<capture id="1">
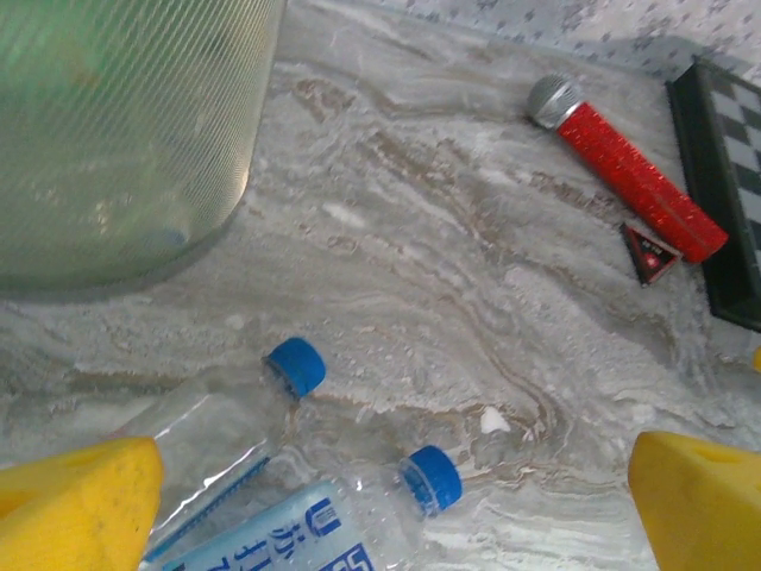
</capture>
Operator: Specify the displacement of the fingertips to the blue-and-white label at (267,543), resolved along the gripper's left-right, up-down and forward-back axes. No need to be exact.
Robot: 51 millimetres to the left; 107 millimetres down; 58 millimetres forward.
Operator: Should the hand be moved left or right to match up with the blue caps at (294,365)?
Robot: Left.
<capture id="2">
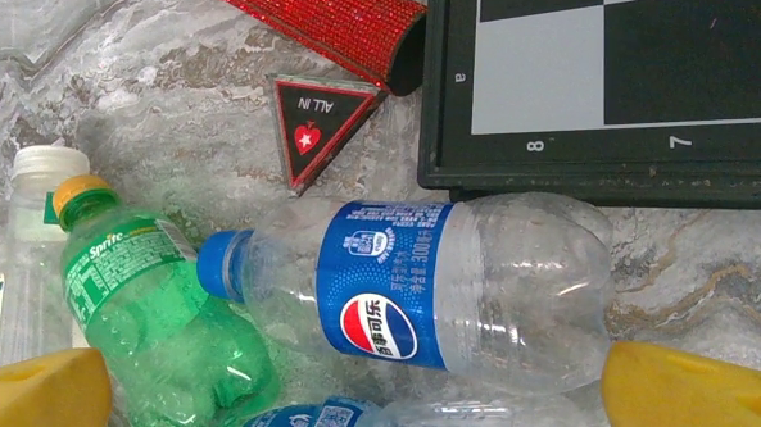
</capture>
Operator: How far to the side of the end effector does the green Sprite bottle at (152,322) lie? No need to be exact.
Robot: 83 millimetres to the left.
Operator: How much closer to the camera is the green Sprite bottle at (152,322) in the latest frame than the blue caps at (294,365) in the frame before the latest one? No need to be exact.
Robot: 38 millimetres.
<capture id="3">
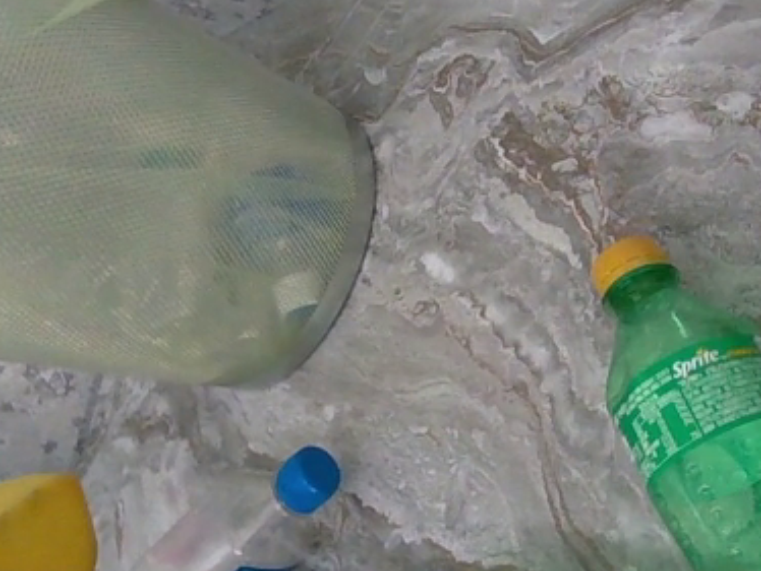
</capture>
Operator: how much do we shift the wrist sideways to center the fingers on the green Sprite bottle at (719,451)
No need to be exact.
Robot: 73 millimetres to the right.
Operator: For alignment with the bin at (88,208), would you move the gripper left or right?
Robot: Left.
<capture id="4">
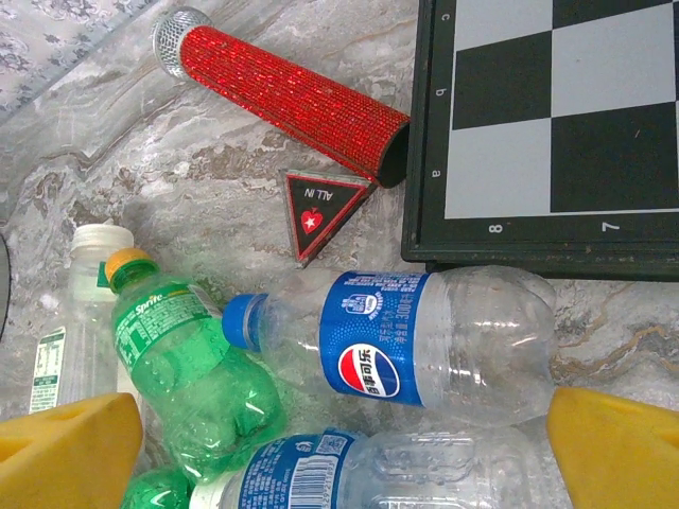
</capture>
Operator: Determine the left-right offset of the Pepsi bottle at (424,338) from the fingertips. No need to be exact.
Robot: 30 millimetres to the right.
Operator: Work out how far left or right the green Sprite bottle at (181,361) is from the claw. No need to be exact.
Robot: 83 millimetres to the left.
